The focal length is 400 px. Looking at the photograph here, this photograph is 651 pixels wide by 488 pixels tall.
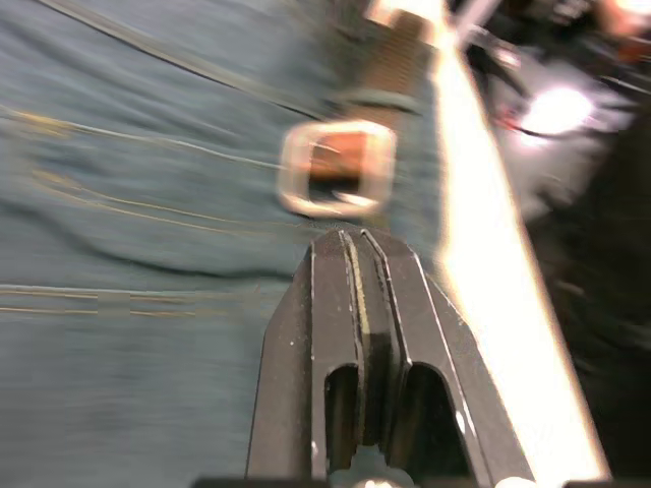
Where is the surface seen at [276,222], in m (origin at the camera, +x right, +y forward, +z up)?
(-0.024, 0.199, 0.010)

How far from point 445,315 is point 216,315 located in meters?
0.118

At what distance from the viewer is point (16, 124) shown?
0.181m

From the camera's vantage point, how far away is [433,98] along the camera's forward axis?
322 mm

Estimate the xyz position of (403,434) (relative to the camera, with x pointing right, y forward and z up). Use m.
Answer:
(0.012, 0.062, -0.030)

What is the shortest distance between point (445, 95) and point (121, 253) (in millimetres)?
277

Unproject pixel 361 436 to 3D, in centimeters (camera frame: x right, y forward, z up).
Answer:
(0.6, 6.6, -3.2)

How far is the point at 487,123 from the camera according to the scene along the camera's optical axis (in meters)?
0.331

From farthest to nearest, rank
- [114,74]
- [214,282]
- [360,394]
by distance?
[114,74], [214,282], [360,394]

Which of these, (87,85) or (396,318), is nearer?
(396,318)

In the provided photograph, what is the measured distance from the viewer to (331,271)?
0.232 ft

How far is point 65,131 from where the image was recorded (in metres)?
0.187

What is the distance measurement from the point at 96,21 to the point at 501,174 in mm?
291

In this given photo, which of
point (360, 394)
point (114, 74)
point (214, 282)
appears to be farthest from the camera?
point (114, 74)

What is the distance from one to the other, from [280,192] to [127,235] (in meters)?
0.077

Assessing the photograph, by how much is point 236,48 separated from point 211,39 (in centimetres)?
1.8

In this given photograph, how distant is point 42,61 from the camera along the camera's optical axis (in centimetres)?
21.4

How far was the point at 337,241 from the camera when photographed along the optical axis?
7.9 cm

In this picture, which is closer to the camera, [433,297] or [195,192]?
[433,297]

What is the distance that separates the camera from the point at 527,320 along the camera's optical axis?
0.226 m

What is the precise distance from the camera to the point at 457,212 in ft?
0.842
